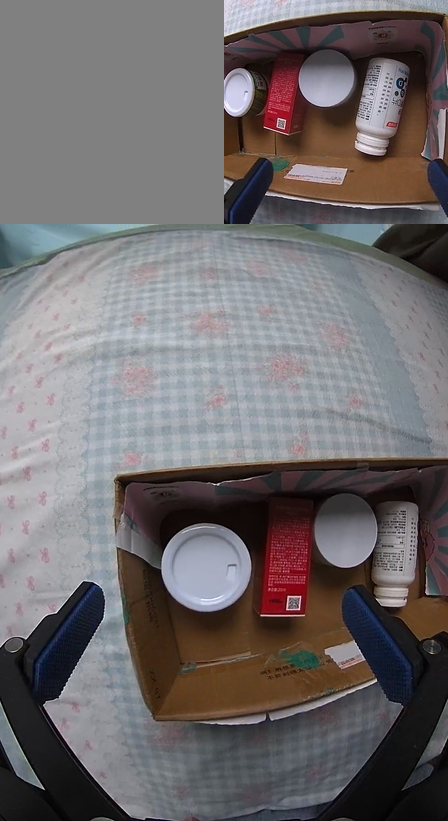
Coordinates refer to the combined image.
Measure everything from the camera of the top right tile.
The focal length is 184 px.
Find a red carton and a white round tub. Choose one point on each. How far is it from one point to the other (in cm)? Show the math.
Red carton: pixel (282, 98), depth ≈ 21.9 cm
White round tub: pixel (326, 78), depth ≈ 20.7 cm
Gap across the image ≈ 6.1 cm
Depth gap = 21.9 - 20.7 = 1.2 cm
Distance = sqrt(gap across the image^2 + depth gap^2) = sqrt(6.1^2 + 1.2^2) = 6.2 cm
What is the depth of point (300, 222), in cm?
25.1
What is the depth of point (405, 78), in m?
0.188
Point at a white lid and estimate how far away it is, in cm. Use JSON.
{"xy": [240, 97], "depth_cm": 21.5}
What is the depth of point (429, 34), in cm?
16.2
